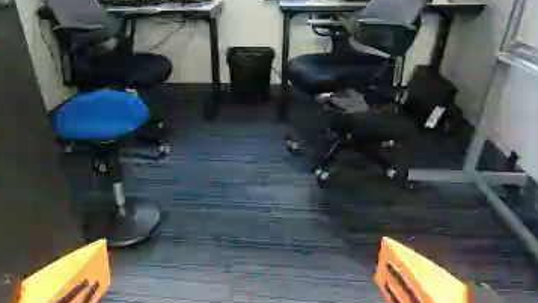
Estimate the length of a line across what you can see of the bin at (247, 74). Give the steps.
True size ≈ 31.7 cm
Edge pixels: (229, 74), (270, 74)
Size in pixels = 270 - 229 = 41 px
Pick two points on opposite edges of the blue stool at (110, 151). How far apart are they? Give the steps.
True size ≈ 58.3 cm
Edge pixels: (92, 93), (138, 241)
Size in pixels = √((138 - 92)² + (241 - 93)²) = 155 px
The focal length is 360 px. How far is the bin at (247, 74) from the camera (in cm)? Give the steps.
Distance = focal length × true size / size in pixels = 360 × 31.7 / 41 = 278.3 cm
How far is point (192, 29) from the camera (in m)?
2.888
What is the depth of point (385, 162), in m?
1.917
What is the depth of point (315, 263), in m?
1.362
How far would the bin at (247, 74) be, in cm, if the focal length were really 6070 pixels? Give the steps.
Distance = focal length × true size / size in pixels = 6070 × 31.7 / 41 = 4693.1 cm
